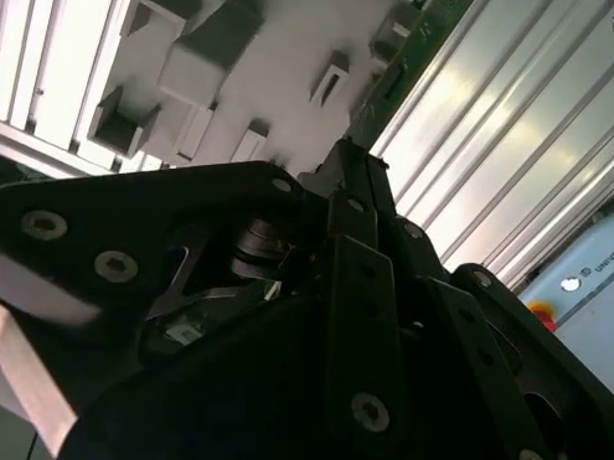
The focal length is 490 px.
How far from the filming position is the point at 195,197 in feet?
0.320

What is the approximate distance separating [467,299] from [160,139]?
0.371m

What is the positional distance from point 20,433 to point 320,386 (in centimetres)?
199.2

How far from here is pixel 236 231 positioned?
11.0 centimetres

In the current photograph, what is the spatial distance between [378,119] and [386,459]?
121 mm

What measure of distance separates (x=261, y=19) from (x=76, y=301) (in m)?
0.333

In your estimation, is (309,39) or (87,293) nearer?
(87,293)

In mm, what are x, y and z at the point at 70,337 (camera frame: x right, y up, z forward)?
(-34, -15, 73)

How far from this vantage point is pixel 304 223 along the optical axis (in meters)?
0.116

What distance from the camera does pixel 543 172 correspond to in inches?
16.65

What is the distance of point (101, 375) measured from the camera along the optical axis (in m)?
0.071

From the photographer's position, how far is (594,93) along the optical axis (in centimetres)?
37.7

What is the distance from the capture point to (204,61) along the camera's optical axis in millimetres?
241

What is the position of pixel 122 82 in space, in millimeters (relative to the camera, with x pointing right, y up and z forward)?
(-150, 120, 397)

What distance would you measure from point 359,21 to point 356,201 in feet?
0.891

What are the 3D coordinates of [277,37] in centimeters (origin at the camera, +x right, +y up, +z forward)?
(-2.3, 14.6, 36.5)

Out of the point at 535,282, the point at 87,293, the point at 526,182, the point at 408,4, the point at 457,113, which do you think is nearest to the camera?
the point at 87,293

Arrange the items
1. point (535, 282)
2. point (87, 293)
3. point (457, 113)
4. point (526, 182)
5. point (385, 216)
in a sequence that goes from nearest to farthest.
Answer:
1. point (87, 293)
2. point (385, 216)
3. point (457, 113)
4. point (526, 182)
5. point (535, 282)

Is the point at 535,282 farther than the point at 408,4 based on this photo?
Yes

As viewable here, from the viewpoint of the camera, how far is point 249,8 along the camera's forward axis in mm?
354

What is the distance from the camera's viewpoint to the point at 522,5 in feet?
1.124
